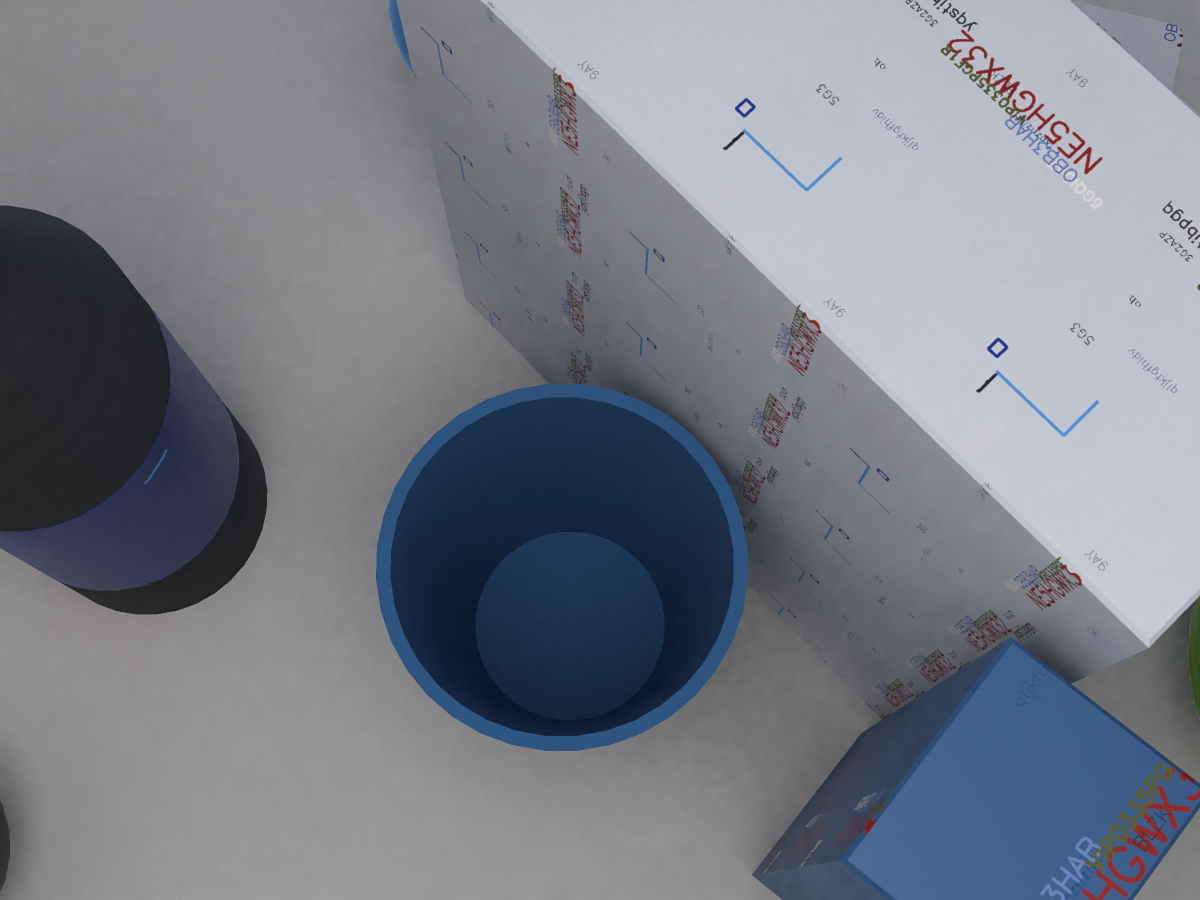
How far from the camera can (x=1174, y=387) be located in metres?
0.285

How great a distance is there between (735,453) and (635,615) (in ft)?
0.343

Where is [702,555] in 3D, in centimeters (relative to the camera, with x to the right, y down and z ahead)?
(2.3, 2.4, 43.1)

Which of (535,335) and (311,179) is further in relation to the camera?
(311,179)

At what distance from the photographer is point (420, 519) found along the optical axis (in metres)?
0.417

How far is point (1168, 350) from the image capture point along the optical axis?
0.287 meters

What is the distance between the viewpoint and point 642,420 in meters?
0.407

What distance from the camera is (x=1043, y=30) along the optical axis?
0.299 metres

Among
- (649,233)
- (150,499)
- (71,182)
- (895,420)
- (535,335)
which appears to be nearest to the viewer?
(895,420)

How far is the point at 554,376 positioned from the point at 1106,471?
8.96 inches

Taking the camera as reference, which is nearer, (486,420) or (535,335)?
(486,420)

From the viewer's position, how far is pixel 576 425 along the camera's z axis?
42.2 centimetres

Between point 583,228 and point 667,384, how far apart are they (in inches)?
2.05

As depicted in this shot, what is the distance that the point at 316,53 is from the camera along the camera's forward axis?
528mm

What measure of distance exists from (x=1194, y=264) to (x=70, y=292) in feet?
0.634

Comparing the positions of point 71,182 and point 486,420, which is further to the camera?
point 71,182

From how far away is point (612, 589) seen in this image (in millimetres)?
490

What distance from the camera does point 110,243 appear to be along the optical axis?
51.6 centimetres

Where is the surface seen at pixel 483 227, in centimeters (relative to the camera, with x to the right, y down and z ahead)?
(-2.6, -4.9, 42.6)

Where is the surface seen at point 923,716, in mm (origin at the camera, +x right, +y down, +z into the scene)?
(59, 49, 349)

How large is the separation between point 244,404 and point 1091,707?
0.270 metres

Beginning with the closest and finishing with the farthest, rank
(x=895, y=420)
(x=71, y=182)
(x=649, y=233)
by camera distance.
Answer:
(x=895, y=420) → (x=649, y=233) → (x=71, y=182)

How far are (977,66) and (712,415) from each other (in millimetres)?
109
